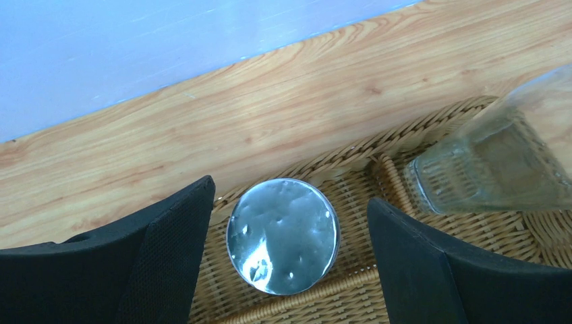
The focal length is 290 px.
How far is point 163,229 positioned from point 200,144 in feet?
0.810

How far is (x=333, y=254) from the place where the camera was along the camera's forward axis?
0.454 ft

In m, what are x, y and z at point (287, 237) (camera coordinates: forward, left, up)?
(0.140, 0.002, -0.035)

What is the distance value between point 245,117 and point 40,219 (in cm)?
26.2

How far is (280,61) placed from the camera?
34.0 centimetres

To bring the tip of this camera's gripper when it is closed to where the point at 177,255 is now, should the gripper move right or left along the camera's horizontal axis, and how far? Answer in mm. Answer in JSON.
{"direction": "left", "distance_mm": 39}

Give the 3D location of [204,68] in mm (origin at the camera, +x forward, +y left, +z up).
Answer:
(340, 101, 113)

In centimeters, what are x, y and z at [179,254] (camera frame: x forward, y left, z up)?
(10.5, 4.0, -3.2)

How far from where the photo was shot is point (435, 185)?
22.0 centimetres

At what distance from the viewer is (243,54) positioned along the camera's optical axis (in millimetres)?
336

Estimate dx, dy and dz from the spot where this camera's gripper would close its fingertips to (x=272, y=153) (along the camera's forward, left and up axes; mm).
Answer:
(169, 19, 31)

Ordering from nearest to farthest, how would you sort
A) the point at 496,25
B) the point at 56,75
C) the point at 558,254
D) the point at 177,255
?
the point at 177,255 < the point at 558,254 < the point at 56,75 < the point at 496,25

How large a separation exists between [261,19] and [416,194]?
0.228 m

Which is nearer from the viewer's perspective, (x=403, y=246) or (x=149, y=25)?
(x=403, y=246)

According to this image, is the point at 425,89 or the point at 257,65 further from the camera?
the point at 257,65

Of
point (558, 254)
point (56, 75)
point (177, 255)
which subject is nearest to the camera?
point (177, 255)

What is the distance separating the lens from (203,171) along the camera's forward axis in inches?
12.68

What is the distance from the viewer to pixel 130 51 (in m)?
0.282

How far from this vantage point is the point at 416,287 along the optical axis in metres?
0.093

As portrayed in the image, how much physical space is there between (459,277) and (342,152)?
182mm

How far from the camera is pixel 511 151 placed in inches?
4.89

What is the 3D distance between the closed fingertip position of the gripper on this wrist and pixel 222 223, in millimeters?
168

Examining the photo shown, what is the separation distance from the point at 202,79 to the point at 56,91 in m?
0.149

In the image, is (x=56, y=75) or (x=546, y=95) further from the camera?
(x=56, y=75)

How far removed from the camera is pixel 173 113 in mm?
340

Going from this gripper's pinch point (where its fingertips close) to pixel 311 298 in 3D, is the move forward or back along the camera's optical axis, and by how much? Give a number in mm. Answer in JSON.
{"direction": "forward", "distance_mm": 82}

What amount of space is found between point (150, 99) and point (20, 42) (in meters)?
0.124
